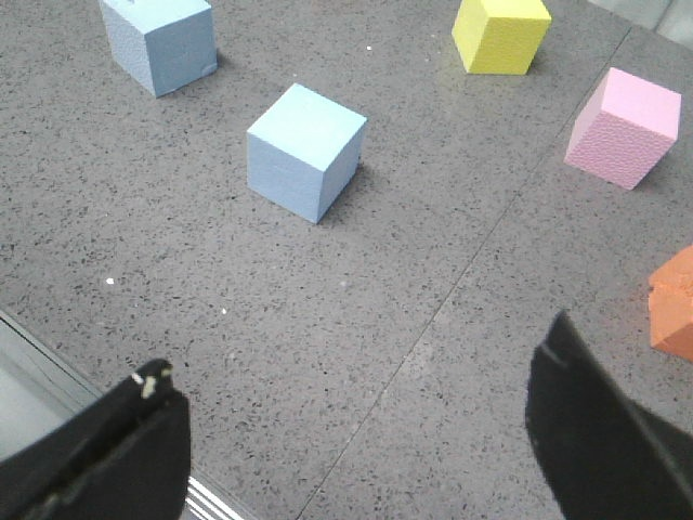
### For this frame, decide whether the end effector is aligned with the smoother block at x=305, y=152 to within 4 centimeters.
yes

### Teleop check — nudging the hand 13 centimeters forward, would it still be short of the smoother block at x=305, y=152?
yes

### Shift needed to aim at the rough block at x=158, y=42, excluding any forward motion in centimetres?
14.3 centimeters to the left / 7.3 centimeters up

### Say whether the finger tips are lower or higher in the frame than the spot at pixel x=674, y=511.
higher

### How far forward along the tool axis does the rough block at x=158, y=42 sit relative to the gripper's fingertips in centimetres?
~32.9 centimeters

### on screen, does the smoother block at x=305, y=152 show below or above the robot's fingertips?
above

